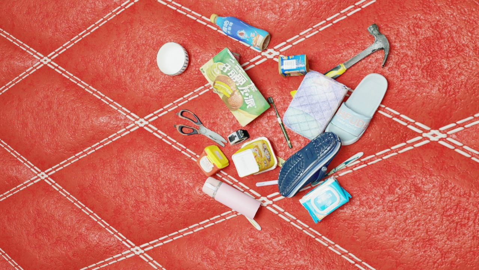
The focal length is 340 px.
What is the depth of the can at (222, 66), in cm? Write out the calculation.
Opposite edges: (236, 53), (232, 90)
Real size across the view ≈ 12.7 cm
Size in the image = √((236 − 232)² + (90 − 53)²) = 37 px
Distance from the camera = focal length × real size ÷ size in the image = 340 × 12.7 ÷ 37 = 116.7 cm
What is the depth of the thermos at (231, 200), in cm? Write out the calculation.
Opposite edges: (204, 182), (257, 211)
Real size across the view ≈ 20.0 cm
Size in the image = √((257 − 204)² + (211 − 182)²) = 60 px
Distance from the camera = focal length × real size ÷ size in the image = 340 × 20.0 ÷ 60 = 113.3 cm
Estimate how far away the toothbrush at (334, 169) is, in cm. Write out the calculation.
Opposite edges: (311, 185), (363, 152)
Real size across the view ≈ 19.2 cm
Size in the image = √((363 − 311)² + (185 − 152)²) = 62 px
Distance from the camera = focal length × real size ÷ size in the image = 340 × 19.2 ÷ 62 = 105.3 cm
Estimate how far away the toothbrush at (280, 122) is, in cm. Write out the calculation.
Opposite edges: (269, 97), (291, 148)
Real size across the view ≈ 18.4 cm
Size in the image = √((291 − 269)² + (148 − 97)²) = 56 px
Distance from the camera = focal length × real size ÷ size in the image = 340 × 18.4 ÷ 56 = 111.7 cm
